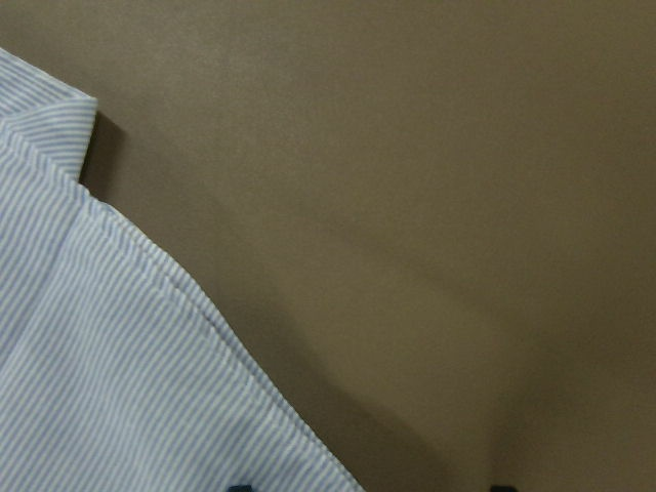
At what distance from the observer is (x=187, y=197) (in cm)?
17.4

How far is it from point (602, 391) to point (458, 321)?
1.91 inches

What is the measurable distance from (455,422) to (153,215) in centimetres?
12.7

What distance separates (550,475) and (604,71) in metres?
0.14

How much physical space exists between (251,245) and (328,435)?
69 millimetres

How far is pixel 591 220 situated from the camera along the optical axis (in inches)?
6.17

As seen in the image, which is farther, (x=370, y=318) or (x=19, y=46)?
(x=19, y=46)

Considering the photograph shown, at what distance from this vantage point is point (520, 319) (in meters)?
0.15

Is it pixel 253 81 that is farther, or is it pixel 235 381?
pixel 253 81

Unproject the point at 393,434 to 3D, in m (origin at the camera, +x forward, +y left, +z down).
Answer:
(0.154, -0.021, 0.062)

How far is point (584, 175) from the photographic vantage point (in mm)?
159

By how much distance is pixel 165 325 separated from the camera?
0.15 m

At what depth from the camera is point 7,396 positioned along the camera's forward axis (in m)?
0.16

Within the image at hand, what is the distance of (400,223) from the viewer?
0.16m

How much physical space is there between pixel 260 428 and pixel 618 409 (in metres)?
0.11

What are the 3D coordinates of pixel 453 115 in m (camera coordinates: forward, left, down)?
(0.168, -0.044, -0.046)

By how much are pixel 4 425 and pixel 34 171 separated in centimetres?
8.5

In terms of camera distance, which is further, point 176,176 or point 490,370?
point 176,176

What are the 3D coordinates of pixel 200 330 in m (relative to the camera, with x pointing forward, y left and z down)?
(0.157, 0.043, 0.028)

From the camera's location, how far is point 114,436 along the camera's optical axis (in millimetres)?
154

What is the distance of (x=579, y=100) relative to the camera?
0.16 m
